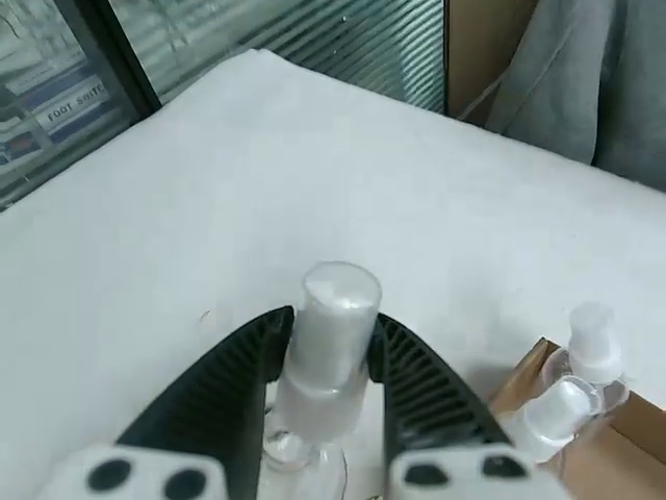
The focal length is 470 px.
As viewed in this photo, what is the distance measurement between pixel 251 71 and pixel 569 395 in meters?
0.564

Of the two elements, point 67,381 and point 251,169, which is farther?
point 251,169

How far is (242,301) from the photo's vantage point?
41.0 centimetres

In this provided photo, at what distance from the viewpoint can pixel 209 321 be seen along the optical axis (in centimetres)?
40.3

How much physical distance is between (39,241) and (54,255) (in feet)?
0.113

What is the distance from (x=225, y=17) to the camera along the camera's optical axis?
27.54 inches

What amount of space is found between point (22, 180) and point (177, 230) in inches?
11.13

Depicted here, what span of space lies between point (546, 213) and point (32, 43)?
58.6 cm

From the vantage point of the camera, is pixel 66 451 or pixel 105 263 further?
pixel 105 263

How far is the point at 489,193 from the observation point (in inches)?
17.62

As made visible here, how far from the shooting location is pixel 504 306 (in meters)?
0.376

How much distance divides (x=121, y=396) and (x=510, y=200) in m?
0.375

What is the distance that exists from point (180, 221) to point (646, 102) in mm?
474

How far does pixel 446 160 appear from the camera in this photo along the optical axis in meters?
0.480

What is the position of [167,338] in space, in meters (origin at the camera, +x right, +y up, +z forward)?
(-0.147, -0.074, 0.398)

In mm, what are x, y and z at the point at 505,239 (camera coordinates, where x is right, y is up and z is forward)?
(145, 10, 414)

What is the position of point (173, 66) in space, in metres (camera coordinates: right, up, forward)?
(-0.239, 0.262, 0.670)

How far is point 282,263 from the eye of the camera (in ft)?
1.408

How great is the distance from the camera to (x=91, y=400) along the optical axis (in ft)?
1.226

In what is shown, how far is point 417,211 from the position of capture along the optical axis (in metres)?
0.445
